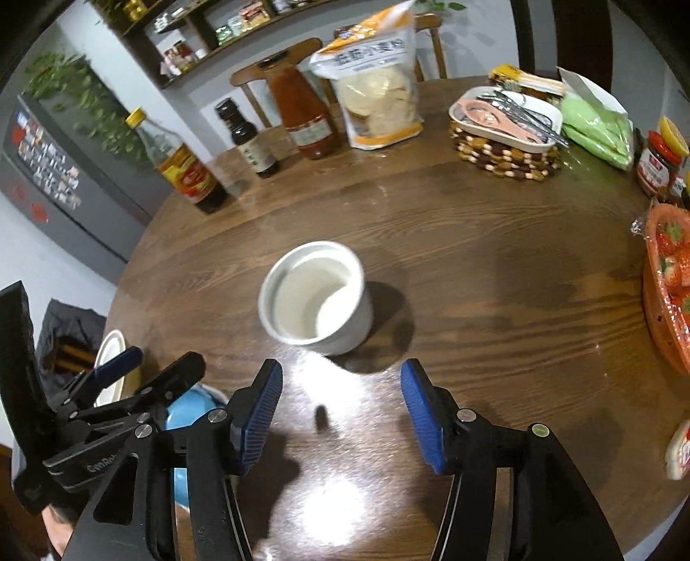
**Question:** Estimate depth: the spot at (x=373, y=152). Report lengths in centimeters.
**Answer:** Around 33.9 centimeters

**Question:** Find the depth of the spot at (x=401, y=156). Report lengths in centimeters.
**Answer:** Around 31.6 centimeters

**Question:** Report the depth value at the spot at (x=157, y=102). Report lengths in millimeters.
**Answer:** Around 794 millimeters

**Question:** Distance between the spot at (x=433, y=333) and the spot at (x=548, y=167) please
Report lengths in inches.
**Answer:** Around 9.9 inches

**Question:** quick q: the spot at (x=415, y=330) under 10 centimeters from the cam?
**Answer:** No

